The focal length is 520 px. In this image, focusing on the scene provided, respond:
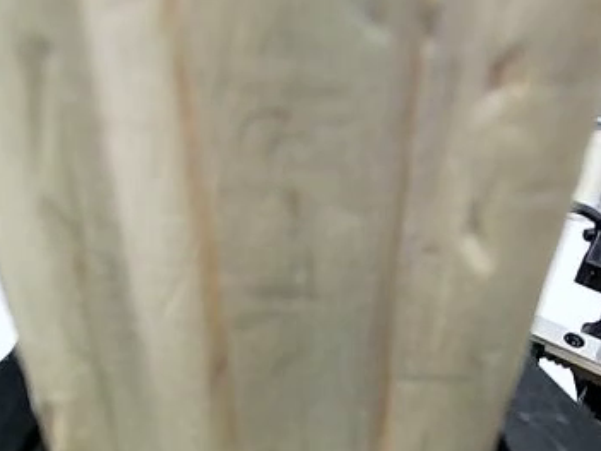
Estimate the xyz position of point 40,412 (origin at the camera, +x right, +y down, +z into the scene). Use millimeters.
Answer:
(-28, 20, 55)

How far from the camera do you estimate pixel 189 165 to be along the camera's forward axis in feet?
0.14

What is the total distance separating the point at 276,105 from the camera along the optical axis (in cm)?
4.2

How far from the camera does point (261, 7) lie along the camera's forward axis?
41 millimetres

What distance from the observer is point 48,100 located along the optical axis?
40 mm

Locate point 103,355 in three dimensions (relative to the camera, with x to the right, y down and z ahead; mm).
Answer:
(-19, 13, 49)

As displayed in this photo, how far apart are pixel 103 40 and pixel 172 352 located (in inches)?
1.08

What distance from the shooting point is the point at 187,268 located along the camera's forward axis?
0.04 metres

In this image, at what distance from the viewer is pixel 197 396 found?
50 millimetres

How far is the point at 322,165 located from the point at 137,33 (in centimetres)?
1.8

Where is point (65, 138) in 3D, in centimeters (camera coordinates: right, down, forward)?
(-1.9, -0.7, 4.1)

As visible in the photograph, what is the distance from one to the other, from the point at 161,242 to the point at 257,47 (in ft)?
0.06

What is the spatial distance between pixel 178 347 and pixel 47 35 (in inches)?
1.11

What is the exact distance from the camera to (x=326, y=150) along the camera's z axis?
0.143ft

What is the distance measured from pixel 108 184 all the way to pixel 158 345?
0.052ft

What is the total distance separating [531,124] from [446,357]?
0.03m

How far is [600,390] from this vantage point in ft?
0.61

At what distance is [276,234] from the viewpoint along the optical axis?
0.04 metres
